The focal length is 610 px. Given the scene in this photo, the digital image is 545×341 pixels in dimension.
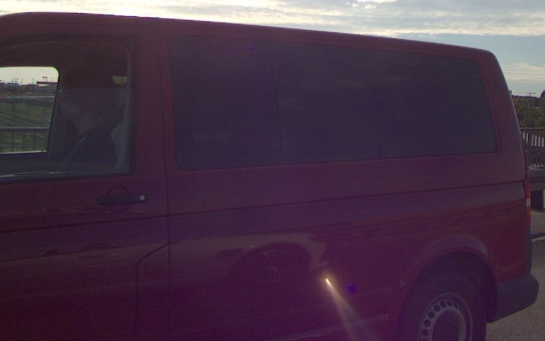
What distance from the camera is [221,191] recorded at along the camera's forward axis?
2654mm

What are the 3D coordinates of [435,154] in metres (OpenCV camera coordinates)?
(0.90, -0.09, 3.36)

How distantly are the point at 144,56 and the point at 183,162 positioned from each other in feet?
1.51

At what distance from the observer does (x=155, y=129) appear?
2554 mm

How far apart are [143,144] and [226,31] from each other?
2.22 feet

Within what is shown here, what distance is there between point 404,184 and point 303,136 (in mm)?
921

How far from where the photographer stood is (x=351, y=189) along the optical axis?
3.03m

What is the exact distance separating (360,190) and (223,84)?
174cm

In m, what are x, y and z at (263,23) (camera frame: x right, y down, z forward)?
(-0.05, -0.70, 3.00)

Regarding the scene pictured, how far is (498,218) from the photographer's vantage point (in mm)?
3657

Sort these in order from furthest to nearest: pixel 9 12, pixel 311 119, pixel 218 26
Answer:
pixel 311 119, pixel 218 26, pixel 9 12

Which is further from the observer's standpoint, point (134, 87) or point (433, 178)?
point (433, 178)

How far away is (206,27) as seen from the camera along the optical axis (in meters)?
2.73

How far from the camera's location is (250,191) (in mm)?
2740

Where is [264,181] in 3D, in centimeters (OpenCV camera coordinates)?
(-4, 5, 276)

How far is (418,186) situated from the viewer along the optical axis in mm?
3292

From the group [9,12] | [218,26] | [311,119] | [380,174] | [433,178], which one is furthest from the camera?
[311,119]

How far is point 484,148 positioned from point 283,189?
4.58 ft

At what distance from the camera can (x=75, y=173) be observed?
2.34m

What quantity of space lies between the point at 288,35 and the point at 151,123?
33.9 inches

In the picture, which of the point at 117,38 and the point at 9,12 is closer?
the point at 9,12

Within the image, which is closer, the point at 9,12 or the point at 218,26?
the point at 9,12

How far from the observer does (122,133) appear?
95.7 inches
